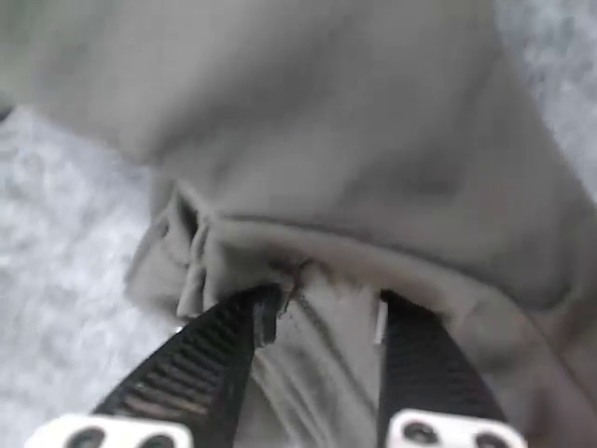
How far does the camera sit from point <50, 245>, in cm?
13.1
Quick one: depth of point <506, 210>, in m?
0.110
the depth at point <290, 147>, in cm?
10.5
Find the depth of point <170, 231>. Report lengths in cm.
12.0
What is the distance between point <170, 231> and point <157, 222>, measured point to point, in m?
0.005
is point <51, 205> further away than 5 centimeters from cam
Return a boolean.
True
